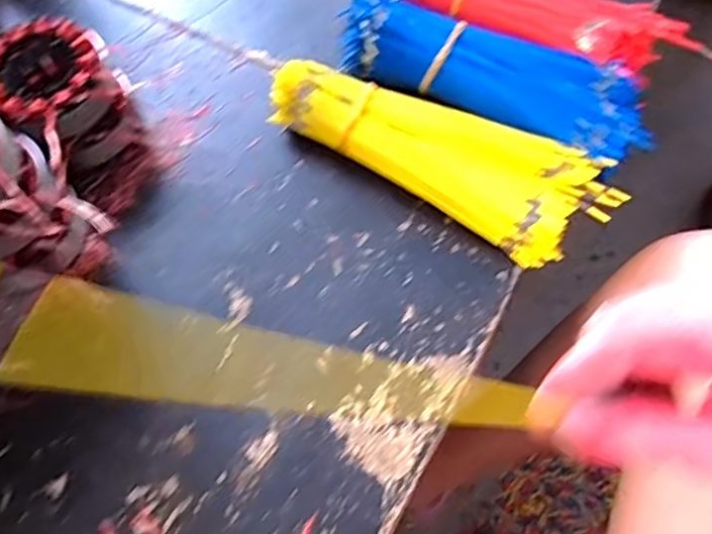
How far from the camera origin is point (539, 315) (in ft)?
3.51

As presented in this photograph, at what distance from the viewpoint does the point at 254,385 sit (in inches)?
16.42

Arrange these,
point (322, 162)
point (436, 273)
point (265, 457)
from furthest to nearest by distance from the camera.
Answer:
point (322, 162)
point (436, 273)
point (265, 457)

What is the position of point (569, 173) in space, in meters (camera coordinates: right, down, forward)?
(0.155, -0.067, 0.455)

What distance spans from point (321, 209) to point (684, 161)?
841 mm

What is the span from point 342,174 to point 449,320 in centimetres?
14.3

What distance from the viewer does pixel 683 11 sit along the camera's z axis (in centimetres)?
134.9

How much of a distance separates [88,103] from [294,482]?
0.980ft

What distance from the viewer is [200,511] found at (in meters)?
0.38

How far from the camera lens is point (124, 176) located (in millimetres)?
495

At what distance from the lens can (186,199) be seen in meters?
0.48

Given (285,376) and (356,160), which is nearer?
(285,376)

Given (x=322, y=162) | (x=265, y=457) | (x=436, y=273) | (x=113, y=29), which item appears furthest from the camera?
(x=113, y=29)

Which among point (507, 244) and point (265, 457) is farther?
point (507, 244)

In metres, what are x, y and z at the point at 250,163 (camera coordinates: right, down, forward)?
(-0.082, -0.079, 0.492)

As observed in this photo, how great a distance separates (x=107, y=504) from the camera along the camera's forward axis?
1.260 ft

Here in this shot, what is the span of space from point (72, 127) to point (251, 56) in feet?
0.55

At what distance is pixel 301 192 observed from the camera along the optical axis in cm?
48.2

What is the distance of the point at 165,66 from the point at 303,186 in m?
0.17

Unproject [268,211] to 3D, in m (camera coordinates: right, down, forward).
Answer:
(-0.066, -0.041, 0.476)

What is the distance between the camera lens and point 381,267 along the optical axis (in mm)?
452

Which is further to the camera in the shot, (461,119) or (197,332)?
(461,119)

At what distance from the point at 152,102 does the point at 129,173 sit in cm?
6.4
